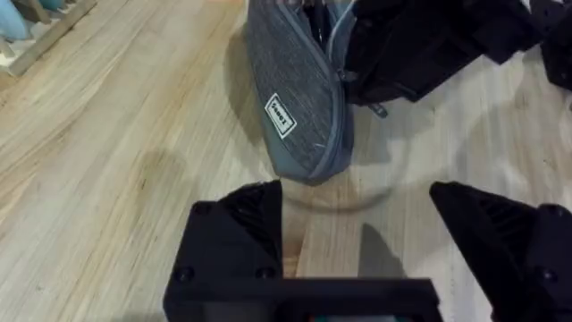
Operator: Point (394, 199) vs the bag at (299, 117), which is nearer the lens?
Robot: bag at (299, 117)
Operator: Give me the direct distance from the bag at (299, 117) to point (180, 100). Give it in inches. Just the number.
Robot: 5.2
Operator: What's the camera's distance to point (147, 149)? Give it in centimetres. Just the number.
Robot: 29.6
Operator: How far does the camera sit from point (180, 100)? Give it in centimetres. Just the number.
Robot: 32.7
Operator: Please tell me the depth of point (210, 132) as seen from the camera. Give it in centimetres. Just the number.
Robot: 31.6
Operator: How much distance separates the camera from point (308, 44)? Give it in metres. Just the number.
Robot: 0.260
